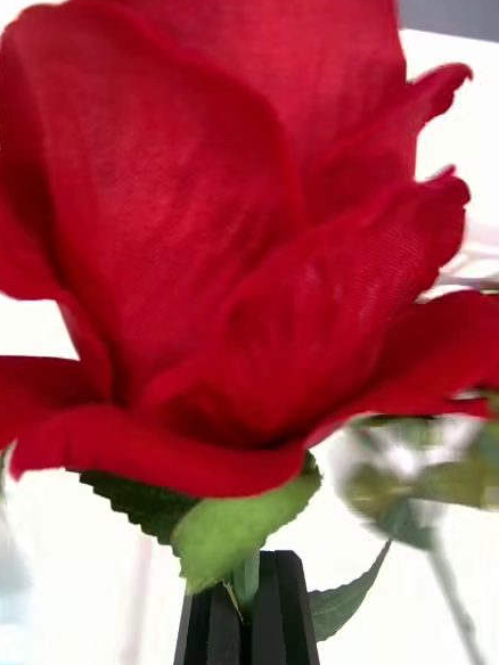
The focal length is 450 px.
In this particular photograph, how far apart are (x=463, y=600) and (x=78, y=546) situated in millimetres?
249

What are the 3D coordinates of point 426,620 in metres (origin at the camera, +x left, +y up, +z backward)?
(-0.112, -0.183, -0.281)

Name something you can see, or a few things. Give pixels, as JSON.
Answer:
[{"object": "rose", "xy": [231, 239]}]

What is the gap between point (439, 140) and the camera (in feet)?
1.14

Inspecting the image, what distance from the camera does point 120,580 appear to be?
0.27 meters

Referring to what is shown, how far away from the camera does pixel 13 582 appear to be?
0.27 m

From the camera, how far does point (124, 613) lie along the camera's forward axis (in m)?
0.27

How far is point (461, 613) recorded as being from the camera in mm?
284

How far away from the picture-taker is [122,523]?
0.914 ft

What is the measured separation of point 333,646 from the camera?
0.895 feet

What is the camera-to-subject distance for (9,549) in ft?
0.88

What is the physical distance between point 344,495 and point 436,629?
4.26 inches

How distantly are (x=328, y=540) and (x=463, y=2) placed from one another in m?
0.43

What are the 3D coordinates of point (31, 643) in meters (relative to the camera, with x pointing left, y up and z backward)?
(0.132, -0.189, -0.261)

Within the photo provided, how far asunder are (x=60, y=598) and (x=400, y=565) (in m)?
0.21
